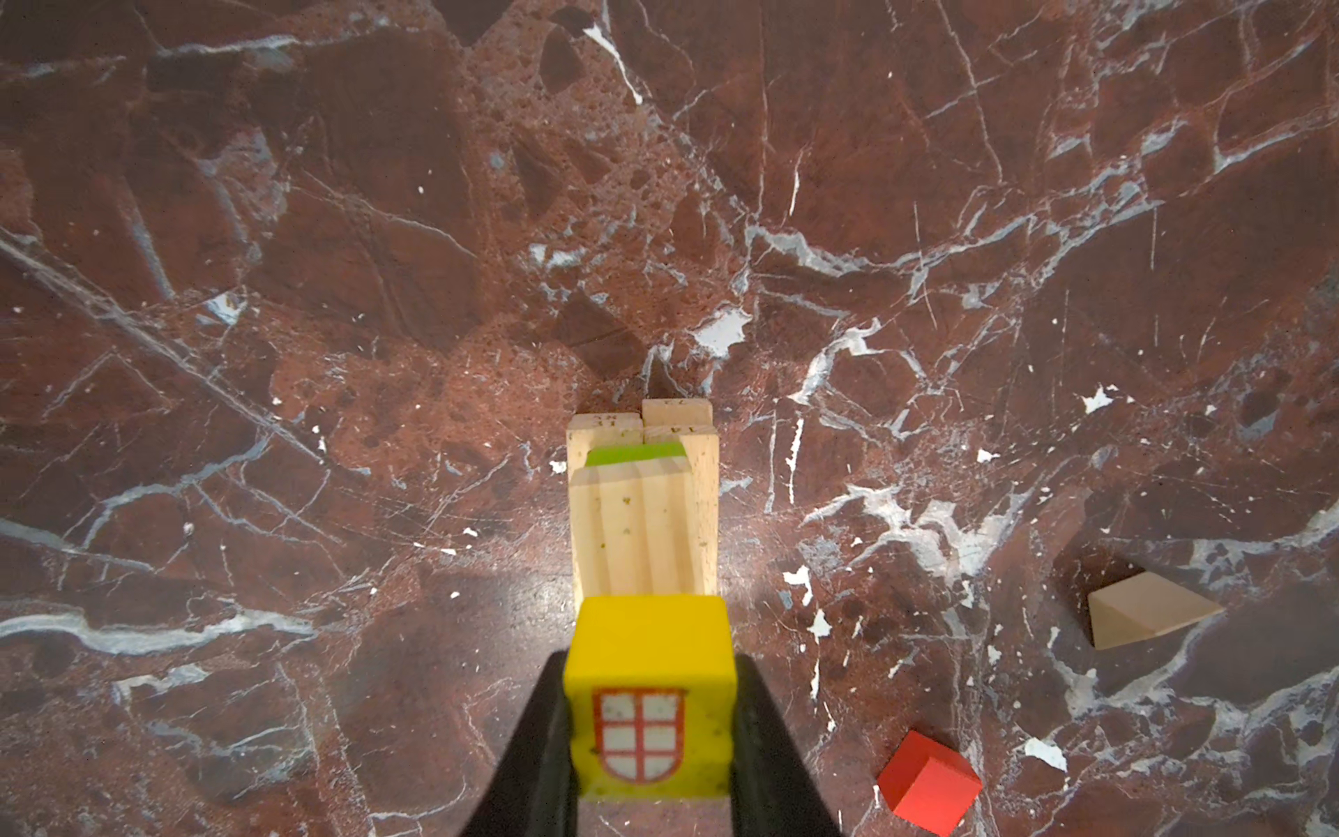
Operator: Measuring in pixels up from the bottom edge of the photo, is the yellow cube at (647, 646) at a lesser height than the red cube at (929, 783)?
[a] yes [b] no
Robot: [b]
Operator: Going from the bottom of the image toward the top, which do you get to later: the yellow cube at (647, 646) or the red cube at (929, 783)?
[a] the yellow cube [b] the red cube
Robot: [a]
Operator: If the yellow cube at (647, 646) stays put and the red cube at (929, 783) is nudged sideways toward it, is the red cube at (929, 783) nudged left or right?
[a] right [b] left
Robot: [b]
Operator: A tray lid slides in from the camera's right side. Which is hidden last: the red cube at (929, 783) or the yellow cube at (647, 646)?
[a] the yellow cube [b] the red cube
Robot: [a]
